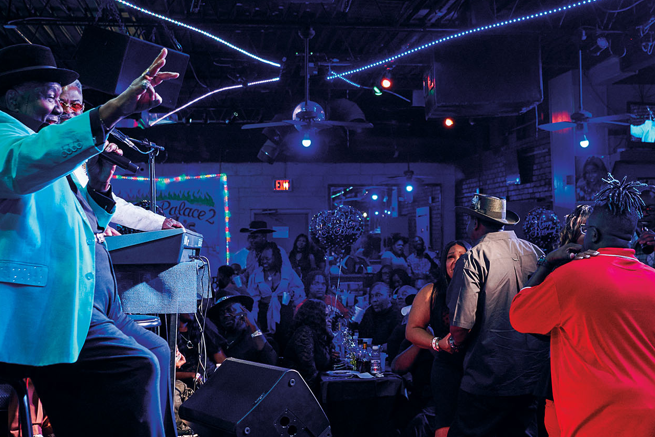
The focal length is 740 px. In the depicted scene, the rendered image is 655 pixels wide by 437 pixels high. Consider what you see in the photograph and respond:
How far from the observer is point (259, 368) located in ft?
13.4

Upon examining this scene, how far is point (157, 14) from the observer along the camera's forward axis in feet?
23.8

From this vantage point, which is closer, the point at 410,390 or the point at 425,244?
the point at 410,390

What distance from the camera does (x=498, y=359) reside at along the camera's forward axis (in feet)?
12.3

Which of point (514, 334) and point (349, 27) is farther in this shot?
point (349, 27)

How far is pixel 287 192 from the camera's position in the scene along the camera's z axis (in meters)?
16.0

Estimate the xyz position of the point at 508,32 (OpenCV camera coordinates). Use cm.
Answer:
(216, -221, 846)

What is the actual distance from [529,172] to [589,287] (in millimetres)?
10074

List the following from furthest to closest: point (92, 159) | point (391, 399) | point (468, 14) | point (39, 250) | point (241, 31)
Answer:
point (241, 31) → point (468, 14) → point (391, 399) → point (92, 159) → point (39, 250)

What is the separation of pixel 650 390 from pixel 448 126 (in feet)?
41.2

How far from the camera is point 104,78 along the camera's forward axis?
690 centimetres

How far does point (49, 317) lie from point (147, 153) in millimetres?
1218

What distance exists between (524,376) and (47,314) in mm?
2488

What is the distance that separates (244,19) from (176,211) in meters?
7.33

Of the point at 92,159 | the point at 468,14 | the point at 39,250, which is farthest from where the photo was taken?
the point at 468,14

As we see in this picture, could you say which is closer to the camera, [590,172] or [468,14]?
[468,14]

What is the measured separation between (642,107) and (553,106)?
140 centimetres

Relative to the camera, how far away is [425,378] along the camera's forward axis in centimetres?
502

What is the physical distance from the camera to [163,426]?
248cm

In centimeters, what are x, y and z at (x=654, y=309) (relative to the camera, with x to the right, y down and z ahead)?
(113, 32, 249)

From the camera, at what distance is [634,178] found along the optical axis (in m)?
13.2

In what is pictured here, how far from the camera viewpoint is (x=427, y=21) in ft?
28.1

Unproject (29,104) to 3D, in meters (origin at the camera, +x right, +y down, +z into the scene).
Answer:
(-0.95, -0.37, 2.43)
